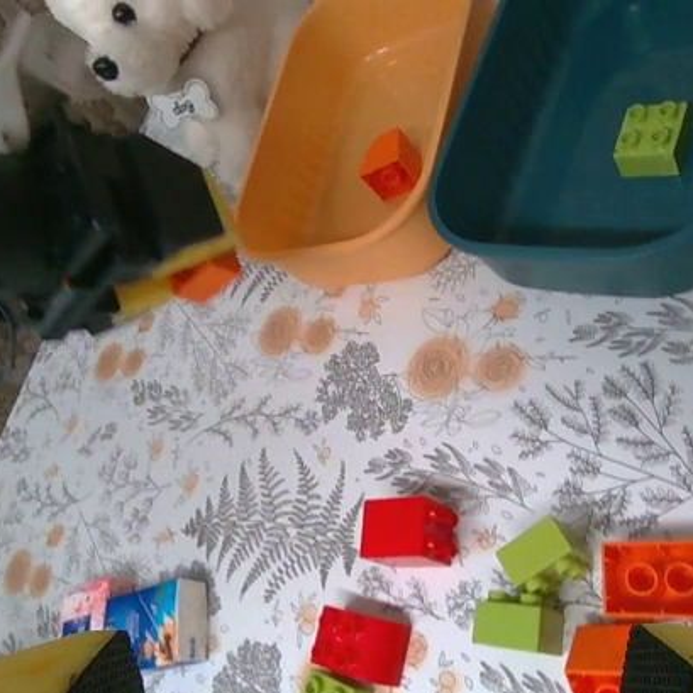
(1) If I put my fingers on the right side of the lime-green brick seen at (514, 622), from the camera's view, are they between the lime-green brick seen at (514, 622) and the green lego seen at (649, 148)?
[A] yes
[B] no
Solution: A
(2) A caption banner slides in from one edge of the photo. From which edge, bottom or top, must it come to cover the orange brick seen at (597, 653) before the green lego seen at (649, 148)?
[A] top
[B] bottom
Solution: B
(3) After a horizontal flip of the image, would the green lego seen at (649, 148) sit on the right side of the lime-green brick seen at (514, 622)?
[A] yes
[B] no
Solution: B
